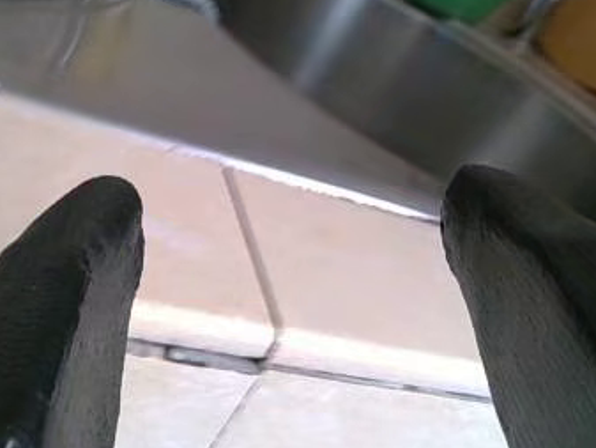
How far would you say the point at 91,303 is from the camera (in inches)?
2.81

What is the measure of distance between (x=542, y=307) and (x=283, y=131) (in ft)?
0.686

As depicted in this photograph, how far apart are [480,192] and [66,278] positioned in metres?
0.055

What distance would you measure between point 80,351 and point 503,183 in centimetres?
5.8

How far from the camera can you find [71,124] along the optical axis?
198 mm

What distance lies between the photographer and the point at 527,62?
68.8cm

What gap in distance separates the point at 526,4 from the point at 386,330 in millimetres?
624

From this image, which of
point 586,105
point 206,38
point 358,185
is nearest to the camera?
point 358,185

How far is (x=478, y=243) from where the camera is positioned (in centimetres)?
9.6

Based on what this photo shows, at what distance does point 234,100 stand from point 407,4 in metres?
0.427

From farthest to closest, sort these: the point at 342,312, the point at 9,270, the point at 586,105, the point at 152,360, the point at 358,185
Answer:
the point at 586,105
the point at 358,185
the point at 342,312
the point at 152,360
the point at 9,270

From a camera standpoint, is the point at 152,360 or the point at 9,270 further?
the point at 152,360

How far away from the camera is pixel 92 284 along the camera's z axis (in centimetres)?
7.3

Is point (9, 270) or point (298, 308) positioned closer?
point (9, 270)

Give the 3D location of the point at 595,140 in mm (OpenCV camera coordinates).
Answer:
(241, -69, 604)

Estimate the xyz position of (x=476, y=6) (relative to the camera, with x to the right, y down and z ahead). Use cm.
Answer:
(16.8, -20.6, 67.8)

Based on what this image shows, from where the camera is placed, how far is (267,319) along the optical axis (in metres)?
0.174

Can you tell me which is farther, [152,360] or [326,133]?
[326,133]

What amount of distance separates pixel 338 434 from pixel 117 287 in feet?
0.404

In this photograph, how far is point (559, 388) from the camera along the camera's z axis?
74 millimetres

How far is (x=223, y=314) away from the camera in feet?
0.551

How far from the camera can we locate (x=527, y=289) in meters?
0.080

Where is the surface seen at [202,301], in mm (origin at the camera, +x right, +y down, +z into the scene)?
(-22, 18, 167)
